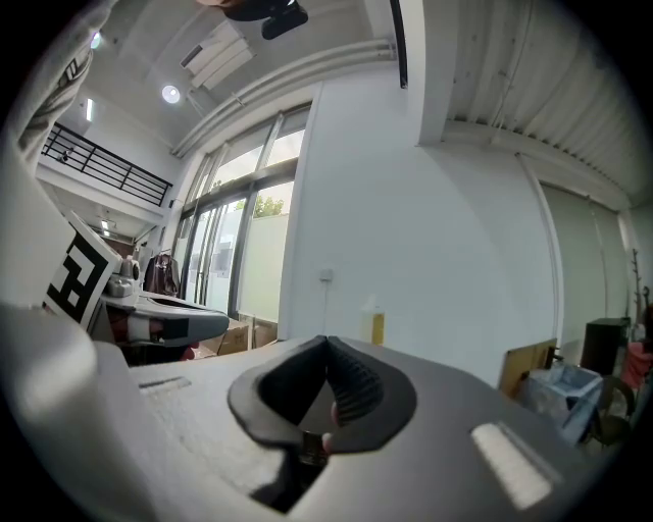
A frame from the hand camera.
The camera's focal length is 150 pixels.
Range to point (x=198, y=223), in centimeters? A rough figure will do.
approximately 247 cm
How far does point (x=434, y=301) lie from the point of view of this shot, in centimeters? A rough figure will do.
approximately 83 cm
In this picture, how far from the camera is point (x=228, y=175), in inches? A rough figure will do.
approximately 99 in
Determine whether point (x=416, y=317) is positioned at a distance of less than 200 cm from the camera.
yes
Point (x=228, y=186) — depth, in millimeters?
approximately 2140 mm
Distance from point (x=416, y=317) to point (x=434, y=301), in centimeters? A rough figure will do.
approximately 15 cm
